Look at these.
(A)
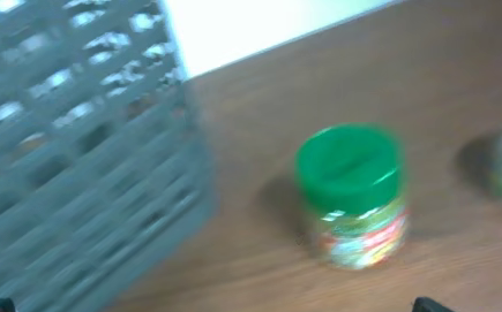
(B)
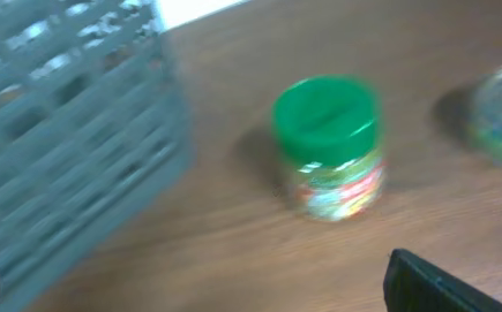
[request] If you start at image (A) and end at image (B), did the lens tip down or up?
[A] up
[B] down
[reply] [B] down
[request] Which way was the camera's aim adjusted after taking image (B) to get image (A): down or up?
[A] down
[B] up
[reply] [B] up
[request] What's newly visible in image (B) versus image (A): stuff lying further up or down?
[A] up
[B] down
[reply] [B] down
